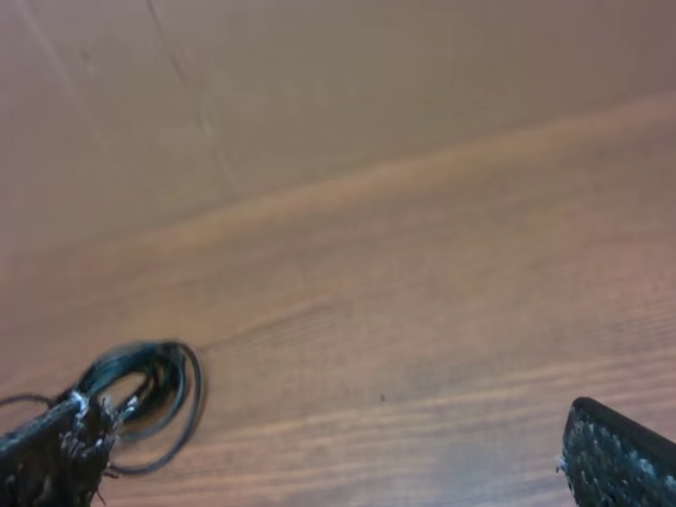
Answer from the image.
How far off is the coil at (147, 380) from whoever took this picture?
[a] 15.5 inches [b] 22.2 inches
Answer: a
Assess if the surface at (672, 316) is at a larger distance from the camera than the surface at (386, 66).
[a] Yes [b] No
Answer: b
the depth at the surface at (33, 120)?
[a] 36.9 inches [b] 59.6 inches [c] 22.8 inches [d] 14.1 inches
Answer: c
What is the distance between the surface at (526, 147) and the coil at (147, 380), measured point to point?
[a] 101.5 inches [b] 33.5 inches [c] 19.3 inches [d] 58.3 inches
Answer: c
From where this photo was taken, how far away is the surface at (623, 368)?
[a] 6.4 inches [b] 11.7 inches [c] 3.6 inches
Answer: b
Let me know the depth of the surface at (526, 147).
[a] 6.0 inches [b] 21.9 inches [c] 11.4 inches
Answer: b
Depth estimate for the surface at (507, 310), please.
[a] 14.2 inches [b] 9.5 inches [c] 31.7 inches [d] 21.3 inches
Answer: a
